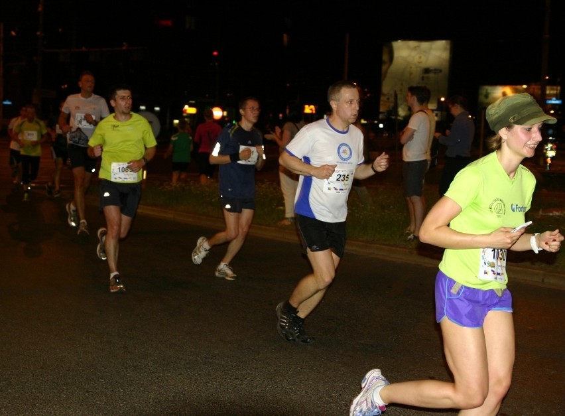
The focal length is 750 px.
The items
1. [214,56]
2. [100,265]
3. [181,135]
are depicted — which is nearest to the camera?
[100,265]

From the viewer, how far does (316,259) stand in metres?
5.69

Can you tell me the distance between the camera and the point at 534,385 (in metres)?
5.12

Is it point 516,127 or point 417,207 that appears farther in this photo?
point 417,207

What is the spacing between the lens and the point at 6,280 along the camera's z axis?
7.90 m

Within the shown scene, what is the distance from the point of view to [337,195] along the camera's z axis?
576 centimetres

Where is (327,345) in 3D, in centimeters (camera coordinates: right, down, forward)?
(36, 108, 595)

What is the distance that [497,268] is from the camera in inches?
142

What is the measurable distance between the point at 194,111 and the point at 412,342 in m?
56.9

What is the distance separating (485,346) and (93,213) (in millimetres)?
10911

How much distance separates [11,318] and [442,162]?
28929 mm

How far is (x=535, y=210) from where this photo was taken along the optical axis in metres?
13.9

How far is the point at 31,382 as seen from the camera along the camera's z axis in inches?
192

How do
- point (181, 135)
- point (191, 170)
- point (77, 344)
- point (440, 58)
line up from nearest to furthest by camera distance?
point (77, 344), point (181, 135), point (191, 170), point (440, 58)

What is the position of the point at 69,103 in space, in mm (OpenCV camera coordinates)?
(-3091, -1524, 10945)

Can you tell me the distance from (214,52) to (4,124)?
908 inches

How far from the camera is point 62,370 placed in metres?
5.13

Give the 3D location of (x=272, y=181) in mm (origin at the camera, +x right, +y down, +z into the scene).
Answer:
(-305, -788, 22359)

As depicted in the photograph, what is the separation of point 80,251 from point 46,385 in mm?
5057

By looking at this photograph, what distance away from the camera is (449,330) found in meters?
3.60

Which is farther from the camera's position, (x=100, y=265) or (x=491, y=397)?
(x=100, y=265)

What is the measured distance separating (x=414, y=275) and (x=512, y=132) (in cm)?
537

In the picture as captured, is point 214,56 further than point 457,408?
Yes
